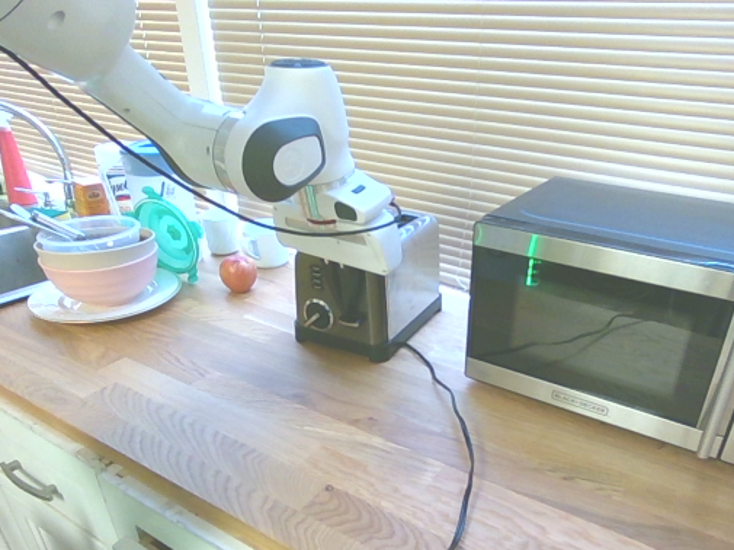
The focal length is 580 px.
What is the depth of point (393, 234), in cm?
72.2
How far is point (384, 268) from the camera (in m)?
0.738
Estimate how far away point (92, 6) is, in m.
0.417
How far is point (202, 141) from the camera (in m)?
0.617
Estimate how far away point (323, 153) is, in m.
0.641
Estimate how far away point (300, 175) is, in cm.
62.5
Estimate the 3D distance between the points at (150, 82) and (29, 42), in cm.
17.6
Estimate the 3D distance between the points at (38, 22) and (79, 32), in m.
0.025
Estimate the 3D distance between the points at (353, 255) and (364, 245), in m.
0.028
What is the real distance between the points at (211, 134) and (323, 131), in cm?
11.8
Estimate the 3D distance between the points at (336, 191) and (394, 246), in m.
0.097
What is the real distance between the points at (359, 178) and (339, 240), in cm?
8.5
